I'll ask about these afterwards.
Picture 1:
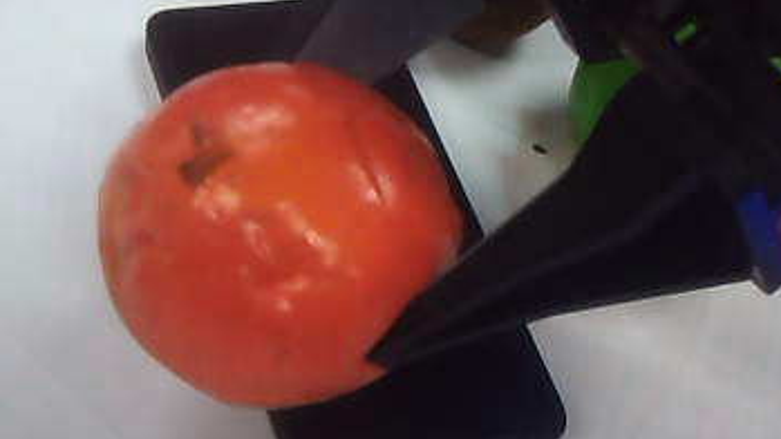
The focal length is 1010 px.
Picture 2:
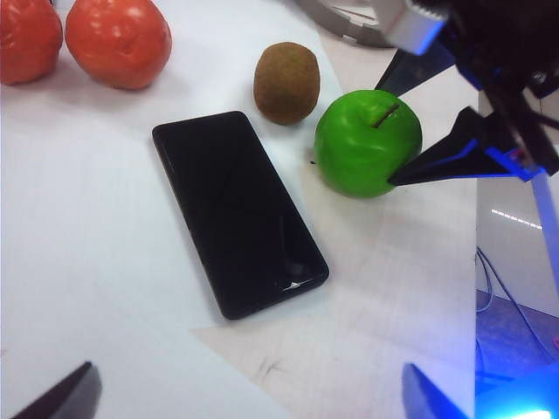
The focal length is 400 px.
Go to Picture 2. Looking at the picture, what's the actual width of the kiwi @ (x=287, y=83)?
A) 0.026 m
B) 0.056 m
B
